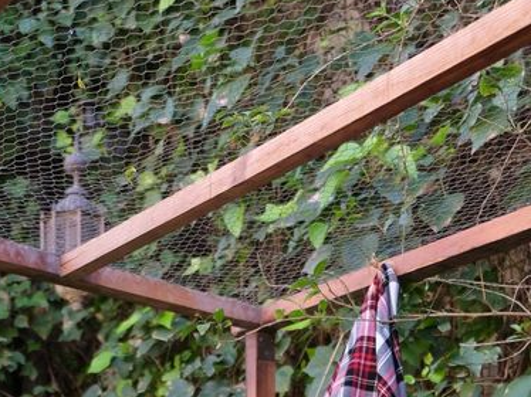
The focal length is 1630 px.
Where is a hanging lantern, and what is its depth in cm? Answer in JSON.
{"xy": [71, 219], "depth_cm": 457.6}
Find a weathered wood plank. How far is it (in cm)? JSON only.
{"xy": [50, 270], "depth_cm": 471.9}
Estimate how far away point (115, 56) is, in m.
4.287
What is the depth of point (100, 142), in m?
4.391
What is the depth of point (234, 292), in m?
5.085
